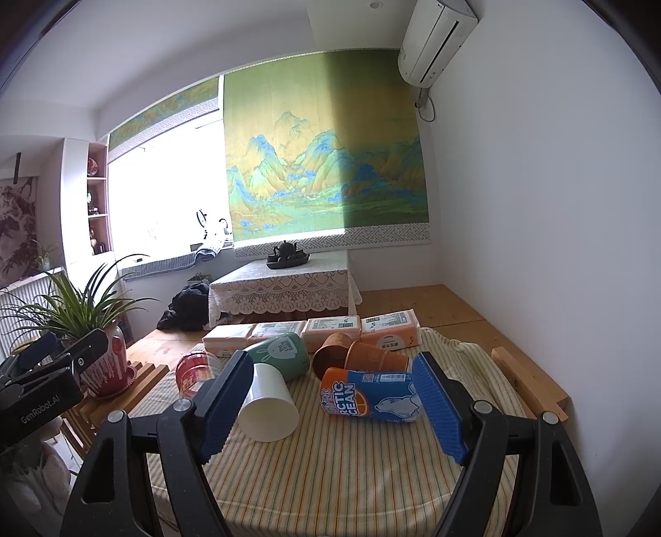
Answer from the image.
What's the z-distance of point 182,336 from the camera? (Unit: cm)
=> 135.6 centimetres
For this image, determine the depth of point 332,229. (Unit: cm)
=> 179.5 centimetres
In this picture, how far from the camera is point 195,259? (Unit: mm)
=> 1847 millimetres
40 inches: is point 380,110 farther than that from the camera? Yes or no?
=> Yes
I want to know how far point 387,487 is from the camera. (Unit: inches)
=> 7.7 inches
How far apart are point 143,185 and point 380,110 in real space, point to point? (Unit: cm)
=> 287.7 centimetres
